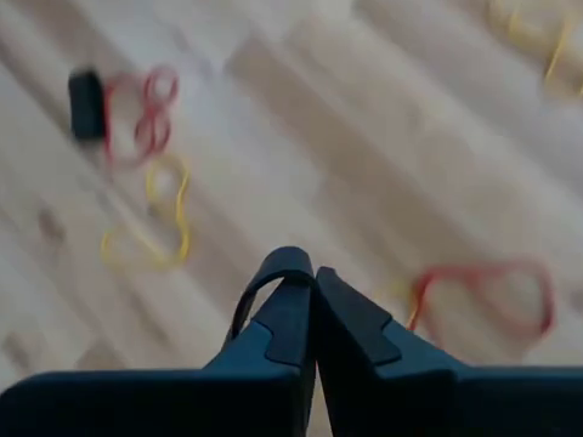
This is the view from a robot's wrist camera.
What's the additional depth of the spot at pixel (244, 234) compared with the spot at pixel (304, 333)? 22.3 cm
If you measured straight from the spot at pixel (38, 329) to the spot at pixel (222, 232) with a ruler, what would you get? 19.2 cm
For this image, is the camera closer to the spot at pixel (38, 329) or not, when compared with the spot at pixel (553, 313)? no
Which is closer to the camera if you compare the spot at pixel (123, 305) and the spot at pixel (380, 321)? the spot at pixel (380, 321)
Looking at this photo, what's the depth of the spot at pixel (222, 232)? 29.6 cm
